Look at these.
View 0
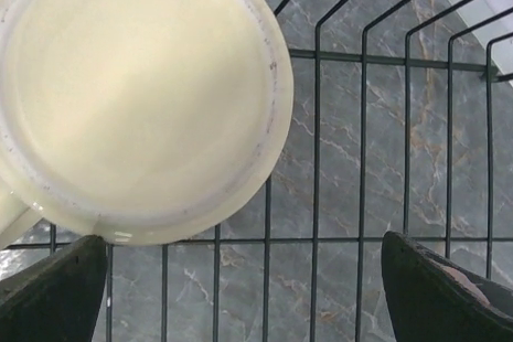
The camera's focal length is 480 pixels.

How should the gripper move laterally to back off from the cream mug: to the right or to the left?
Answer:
Right
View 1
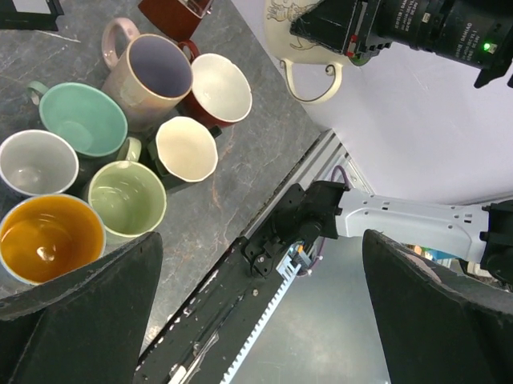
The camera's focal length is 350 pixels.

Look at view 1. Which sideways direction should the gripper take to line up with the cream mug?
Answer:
Left
